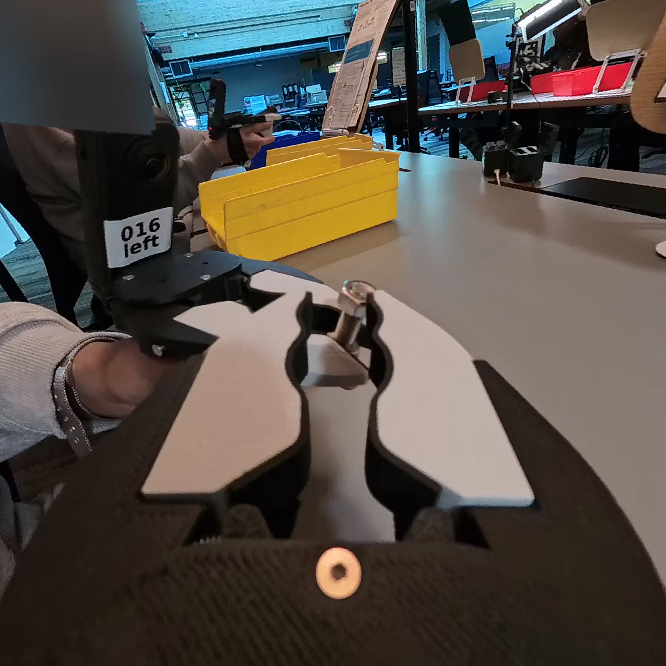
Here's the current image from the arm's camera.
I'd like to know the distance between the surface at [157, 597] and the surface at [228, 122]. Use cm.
93.8 cm
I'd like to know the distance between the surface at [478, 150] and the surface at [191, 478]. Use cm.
377.7 cm
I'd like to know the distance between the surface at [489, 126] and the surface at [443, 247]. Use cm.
237.0 cm
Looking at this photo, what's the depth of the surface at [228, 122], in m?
0.813 m
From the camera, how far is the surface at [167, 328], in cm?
17.1 cm
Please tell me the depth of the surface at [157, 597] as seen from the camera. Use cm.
5.0 cm
